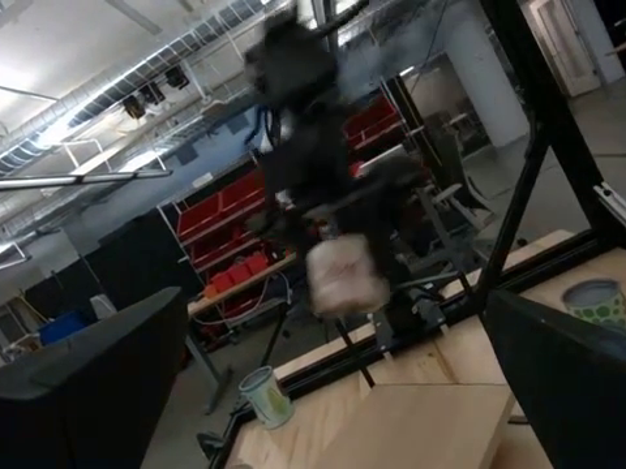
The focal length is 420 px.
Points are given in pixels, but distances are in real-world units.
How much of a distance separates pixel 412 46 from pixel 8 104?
13.383 feet

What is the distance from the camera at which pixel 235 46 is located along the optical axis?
15.764ft

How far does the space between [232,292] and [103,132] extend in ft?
9.64

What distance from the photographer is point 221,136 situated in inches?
200.14

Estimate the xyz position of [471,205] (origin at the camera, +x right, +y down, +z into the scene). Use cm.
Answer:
(126.6, -23.5, 338.6)

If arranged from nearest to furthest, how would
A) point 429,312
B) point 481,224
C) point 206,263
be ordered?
point 429,312, point 481,224, point 206,263

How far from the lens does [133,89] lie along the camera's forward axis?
4194 mm

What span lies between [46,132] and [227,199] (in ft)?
6.16

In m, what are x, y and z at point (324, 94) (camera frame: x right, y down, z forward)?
(0.009, -0.119, 0.359)

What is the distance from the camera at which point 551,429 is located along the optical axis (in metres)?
0.09

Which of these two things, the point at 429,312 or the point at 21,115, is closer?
the point at 429,312

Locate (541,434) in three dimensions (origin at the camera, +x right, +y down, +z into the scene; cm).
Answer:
(4.8, 4.2, 8.8)

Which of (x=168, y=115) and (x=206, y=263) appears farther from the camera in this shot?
(x=168, y=115)

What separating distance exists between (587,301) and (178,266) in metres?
4.44

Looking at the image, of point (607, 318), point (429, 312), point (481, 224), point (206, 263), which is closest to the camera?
point (607, 318)

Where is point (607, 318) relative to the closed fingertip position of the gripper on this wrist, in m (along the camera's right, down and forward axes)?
(0.332, 0.078, 0.378)

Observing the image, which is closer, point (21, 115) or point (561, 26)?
point (21, 115)

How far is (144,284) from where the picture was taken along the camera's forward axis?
4.52 m

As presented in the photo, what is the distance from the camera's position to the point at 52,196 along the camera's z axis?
478.8 cm

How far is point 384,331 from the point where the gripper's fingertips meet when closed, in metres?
0.72

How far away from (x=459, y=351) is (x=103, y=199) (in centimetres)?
508.7

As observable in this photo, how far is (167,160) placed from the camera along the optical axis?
5064 mm

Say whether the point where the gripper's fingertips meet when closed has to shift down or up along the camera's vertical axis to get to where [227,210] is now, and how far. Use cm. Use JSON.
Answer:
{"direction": "up", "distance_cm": 27.4}

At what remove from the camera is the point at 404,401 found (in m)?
0.52

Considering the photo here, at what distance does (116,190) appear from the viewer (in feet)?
16.39

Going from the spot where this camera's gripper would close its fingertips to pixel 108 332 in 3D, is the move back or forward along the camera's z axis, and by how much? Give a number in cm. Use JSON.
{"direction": "back", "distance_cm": 3.5}

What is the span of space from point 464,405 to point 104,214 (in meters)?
5.20
